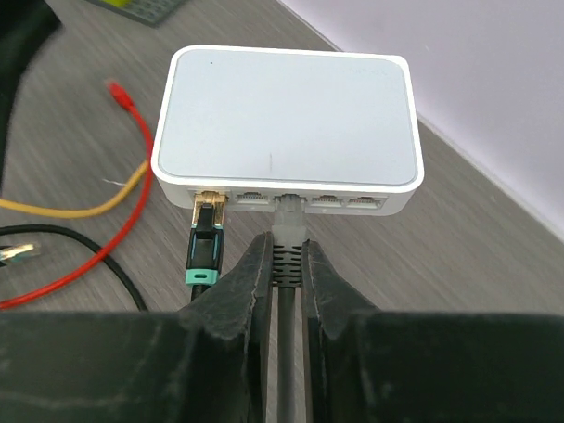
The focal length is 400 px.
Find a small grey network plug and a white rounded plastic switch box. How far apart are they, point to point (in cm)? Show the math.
Small grey network plug: pixel (288, 226), depth ≈ 14.6 cm
White rounded plastic switch box: pixel (286, 117), depth ≈ 15.7 cm
Offset across the image ≈ 4.2 cm
Depth offset = 15.7 − 14.6 = 1.1 cm
Total distance = √(offset across the image² + depth offset²) = √(4.2² + 1.1²) = 4.3 cm
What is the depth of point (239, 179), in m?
0.147
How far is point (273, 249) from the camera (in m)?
0.134
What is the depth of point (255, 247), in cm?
13.1
